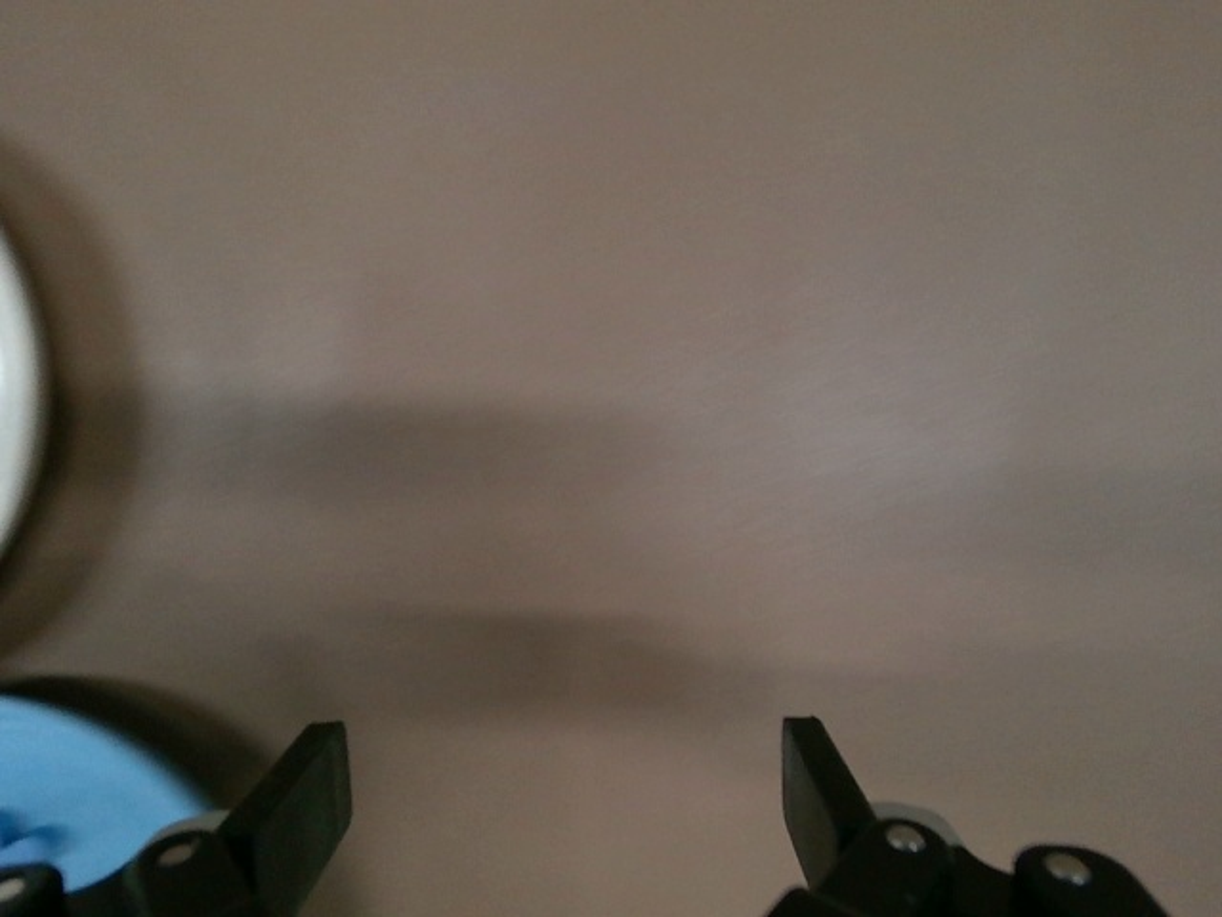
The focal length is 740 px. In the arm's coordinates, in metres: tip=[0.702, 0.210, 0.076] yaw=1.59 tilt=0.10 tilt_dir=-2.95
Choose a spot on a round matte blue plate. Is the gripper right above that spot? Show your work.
Round matte blue plate: at (86, 797)
Spot straight below the gripper: (584, 640)
Gap right in the picture ≈ -0.160 m
Gap up in the picture ≈ -0.048 m
Picture right, in the arm's axes = (cos(yaw), sin(yaw)) = (cos(1.59), sin(1.59)) = (-0.019, 1.000)
Picture up, in the arm's axes = (-sin(yaw), cos(yaw)) = (-1.000, -0.019)
Move = gap right * picture right + gap up * picture up = -0.160 * (-0.019, 1.000) + (-0.048) * (-1.000, -0.019) = (0.051, -0.159) m
New position = tip + move = (0.702, 0.210) + (0.051, -0.159) = (0.753, 0.051) m
Length of the move = sqrt(0.051^2 + (-0.159)^2) = 0.167 m
Lined up (within 0.02 m)? 0.167 >= 0.02, so no
